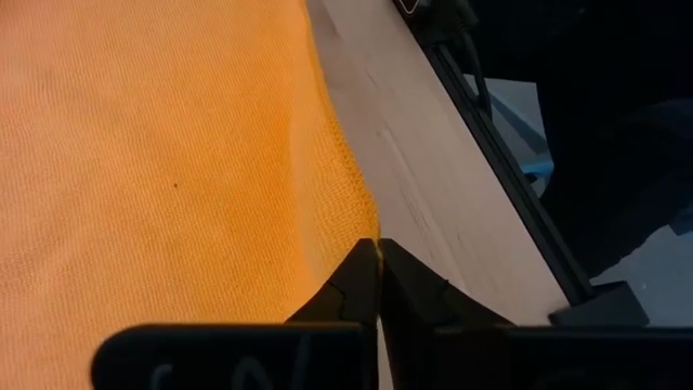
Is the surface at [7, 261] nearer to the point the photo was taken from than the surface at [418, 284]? no
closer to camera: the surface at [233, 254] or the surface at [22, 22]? surface at [233, 254]
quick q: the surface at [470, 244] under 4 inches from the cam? no
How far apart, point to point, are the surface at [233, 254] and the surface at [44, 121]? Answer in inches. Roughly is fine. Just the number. 5
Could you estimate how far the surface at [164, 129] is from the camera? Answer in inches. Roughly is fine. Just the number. 8
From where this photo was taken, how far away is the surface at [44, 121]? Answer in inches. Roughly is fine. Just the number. 8
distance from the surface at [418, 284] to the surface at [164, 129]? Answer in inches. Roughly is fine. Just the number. 7
